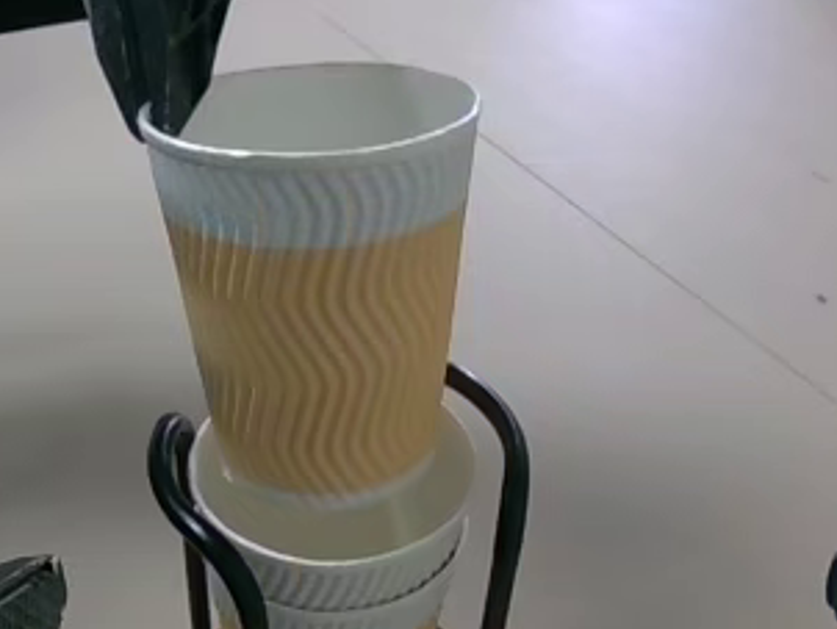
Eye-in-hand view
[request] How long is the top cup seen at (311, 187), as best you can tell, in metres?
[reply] I make the top cup seen at (311, 187) about 0.097 metres.
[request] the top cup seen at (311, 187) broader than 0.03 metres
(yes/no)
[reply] yes
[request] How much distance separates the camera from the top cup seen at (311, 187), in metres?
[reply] Roughly 0.199 metres.
